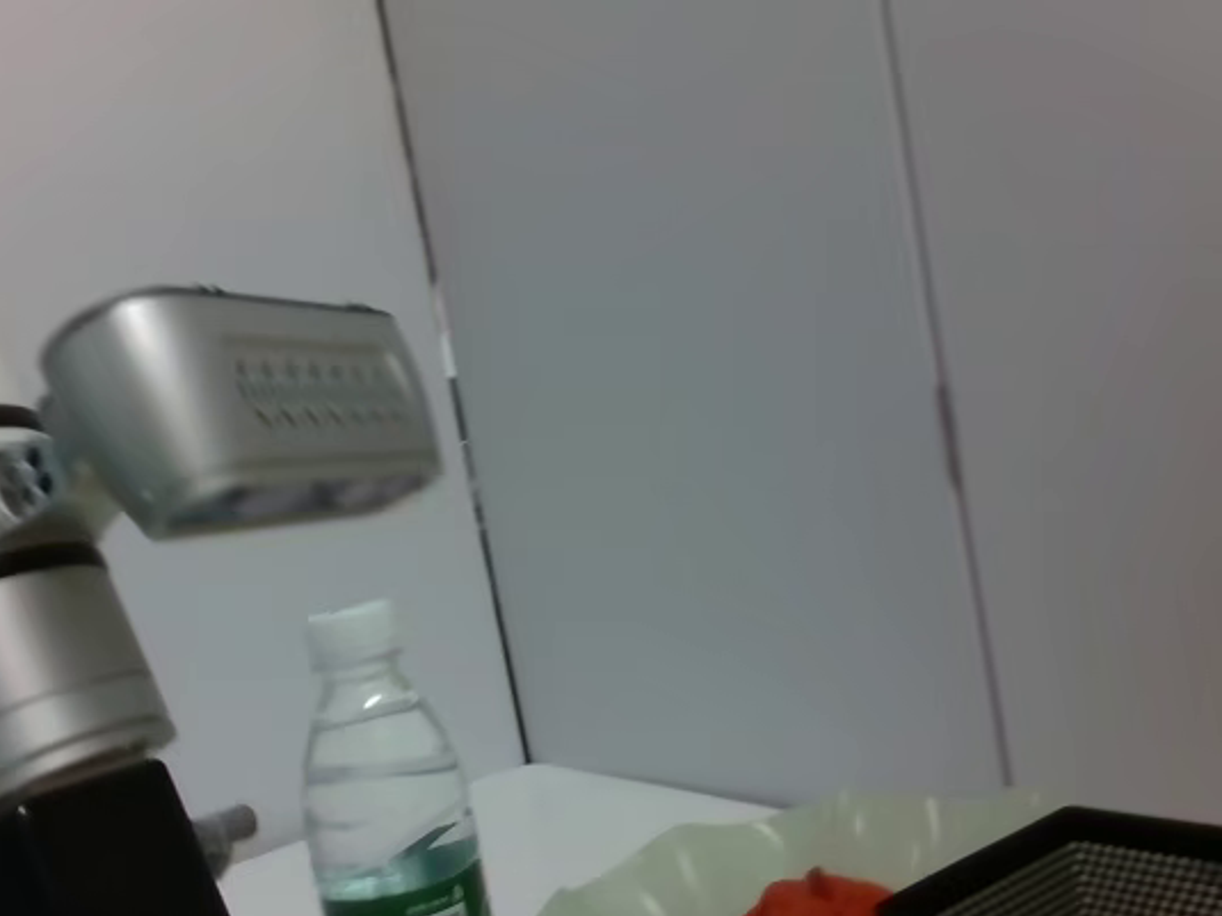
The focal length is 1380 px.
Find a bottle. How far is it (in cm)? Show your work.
Position in the image: (387, 805)
Edges: (317, 872), (476, 841)
Apparent size = sqrt((476 - 317)^2 + (872 - 841)^2) = 162 px
Actual size ≈ 5.7 cm
Depth = focal length * actual size / apparent size = 1380 * 5.7 / 162 = 48.6 cm
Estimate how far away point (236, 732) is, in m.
0.884
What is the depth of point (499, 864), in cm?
75.8
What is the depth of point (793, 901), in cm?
43.0
